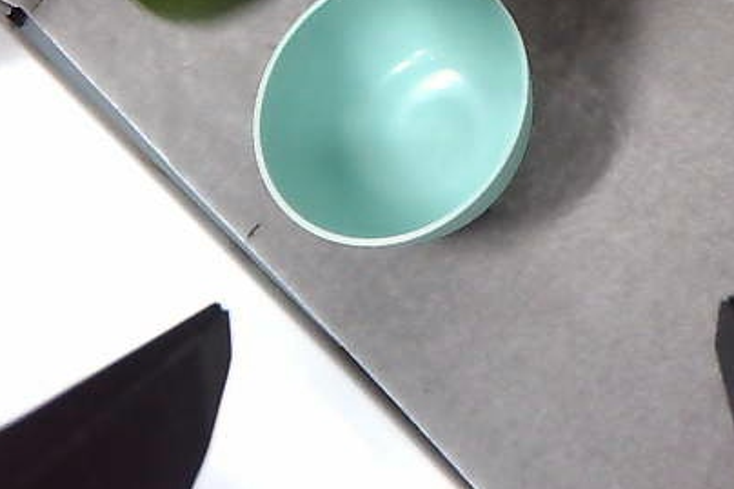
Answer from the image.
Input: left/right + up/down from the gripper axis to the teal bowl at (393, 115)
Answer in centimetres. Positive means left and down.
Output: (3.8, 6.0)
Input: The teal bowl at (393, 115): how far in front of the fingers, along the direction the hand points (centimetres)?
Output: 25.6
